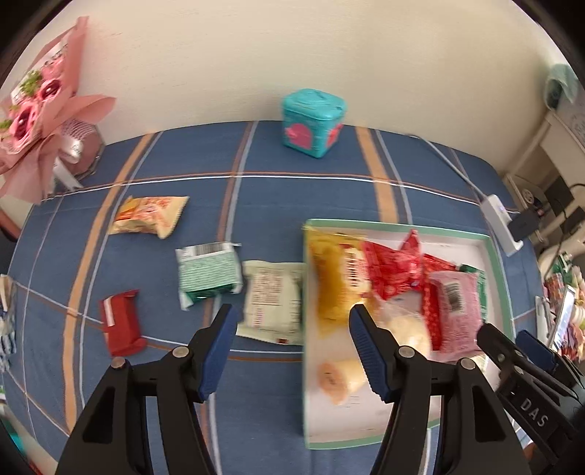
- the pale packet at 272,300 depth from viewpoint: 21 centimeters
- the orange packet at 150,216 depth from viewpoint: 22 centimeters
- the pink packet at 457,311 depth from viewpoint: 18 centimeters
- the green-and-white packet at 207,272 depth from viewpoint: 21 centimeters
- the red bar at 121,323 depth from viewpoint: 18 centimeters
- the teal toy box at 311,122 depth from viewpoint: 27 centimeters
